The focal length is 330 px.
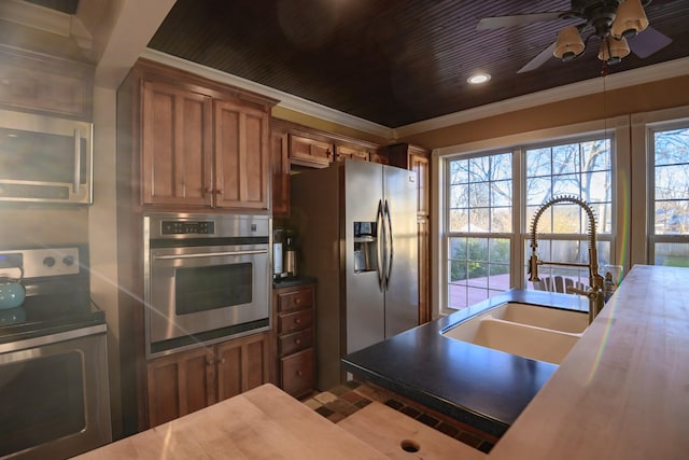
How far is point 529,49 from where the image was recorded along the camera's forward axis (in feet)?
7.73

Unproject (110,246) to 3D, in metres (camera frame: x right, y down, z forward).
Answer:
(-1.52, 0.11, 2.16)

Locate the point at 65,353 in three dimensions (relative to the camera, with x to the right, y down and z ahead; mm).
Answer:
(-1264, 560, 1503)

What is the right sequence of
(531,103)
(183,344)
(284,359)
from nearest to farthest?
(183,344), (284,359), (531,103)

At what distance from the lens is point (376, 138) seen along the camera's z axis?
4.17 metres

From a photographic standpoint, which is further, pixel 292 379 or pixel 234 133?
pixel 292 379

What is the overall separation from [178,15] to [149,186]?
1021 mm

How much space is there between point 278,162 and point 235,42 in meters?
0.90

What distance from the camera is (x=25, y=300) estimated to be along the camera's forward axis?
1768 mm

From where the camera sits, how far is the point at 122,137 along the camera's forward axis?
2018mm

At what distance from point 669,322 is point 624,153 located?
286cm

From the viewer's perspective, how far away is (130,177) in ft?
6.07

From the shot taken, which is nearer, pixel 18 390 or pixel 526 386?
pixel 526 386

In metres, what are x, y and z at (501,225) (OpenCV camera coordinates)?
(1.69, -0.05, 3.59)

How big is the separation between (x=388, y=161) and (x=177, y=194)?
2427 mm

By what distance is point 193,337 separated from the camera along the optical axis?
1.97m

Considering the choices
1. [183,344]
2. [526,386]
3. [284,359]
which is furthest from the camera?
[284,359]

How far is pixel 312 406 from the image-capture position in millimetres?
1012

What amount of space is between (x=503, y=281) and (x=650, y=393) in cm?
349

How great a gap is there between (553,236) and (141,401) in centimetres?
358

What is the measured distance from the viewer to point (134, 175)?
1.81 metres

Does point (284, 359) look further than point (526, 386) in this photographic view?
Yes

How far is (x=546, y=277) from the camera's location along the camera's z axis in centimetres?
326
